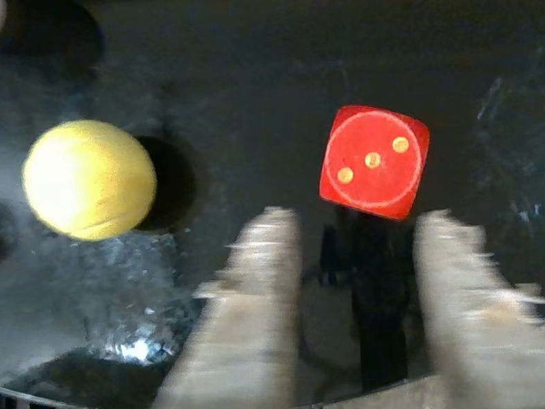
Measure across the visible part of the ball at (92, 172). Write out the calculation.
Actual size ≈ 6.6 cm
Opposite edges: (67, 236), (111, 125)
Apparent size = √((111 − 67)² + (236 − 125)²) = 119 px
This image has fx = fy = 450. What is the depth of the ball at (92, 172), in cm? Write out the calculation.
Distance = focal length × actual size ÷ apparent size = 450 × 6.6 ÷ 119 = 25.0 cm
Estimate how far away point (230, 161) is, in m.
0.280
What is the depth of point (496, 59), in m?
0.258
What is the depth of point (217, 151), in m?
0.280
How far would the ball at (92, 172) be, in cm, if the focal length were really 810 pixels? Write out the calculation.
Distance = focal length × actual size ÷ apparent size = 810 × 6.6 ÷ 119 = 44.9 cm
